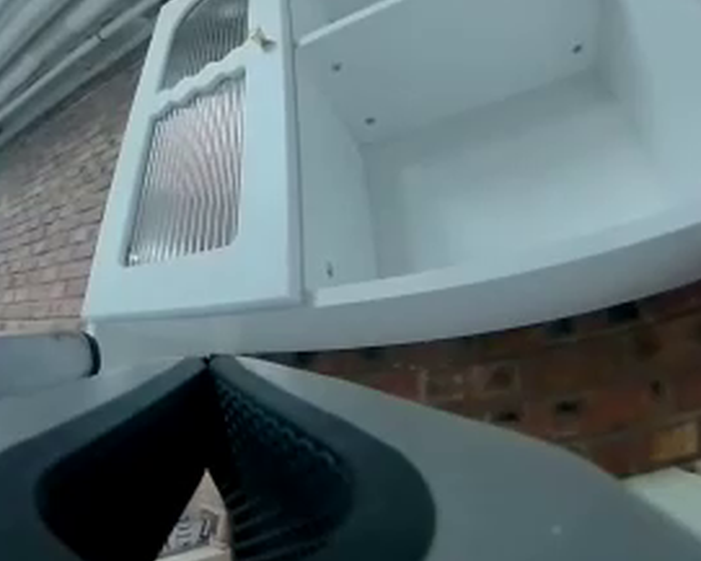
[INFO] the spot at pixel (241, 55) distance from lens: 43.7 centimetres
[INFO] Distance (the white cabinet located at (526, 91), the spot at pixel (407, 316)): 41.0 centimetres
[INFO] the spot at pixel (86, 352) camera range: 14.0 centimetres
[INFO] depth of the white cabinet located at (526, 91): 56.0 centimetres
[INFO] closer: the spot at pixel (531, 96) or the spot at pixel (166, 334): the spot at pixel (166, 334)
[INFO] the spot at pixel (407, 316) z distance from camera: 39.6 centimetres
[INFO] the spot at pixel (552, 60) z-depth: 50.1 centimetres
